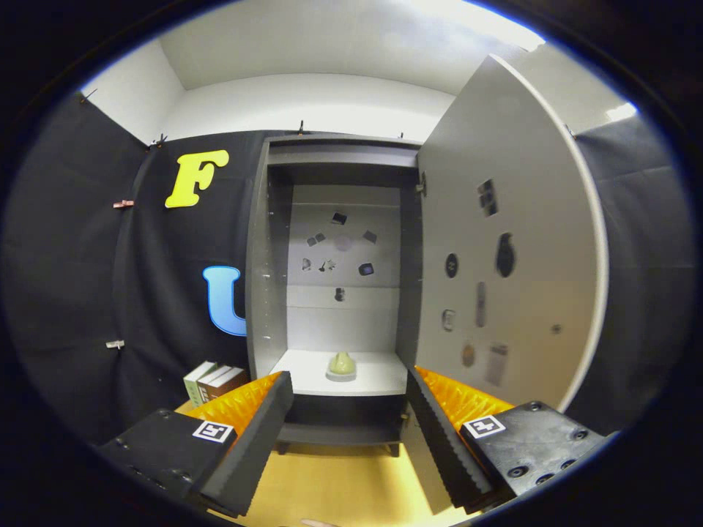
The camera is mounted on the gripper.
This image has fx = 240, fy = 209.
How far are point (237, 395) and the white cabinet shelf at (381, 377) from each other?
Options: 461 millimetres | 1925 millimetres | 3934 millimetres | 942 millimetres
461 millimetres
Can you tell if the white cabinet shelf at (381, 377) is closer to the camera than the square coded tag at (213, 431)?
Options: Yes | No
No
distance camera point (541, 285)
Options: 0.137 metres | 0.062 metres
0.137 metres
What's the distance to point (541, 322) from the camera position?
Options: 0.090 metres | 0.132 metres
0.132 metres
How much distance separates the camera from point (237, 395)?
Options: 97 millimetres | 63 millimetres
97 millimetres
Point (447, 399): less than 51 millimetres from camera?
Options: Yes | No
No
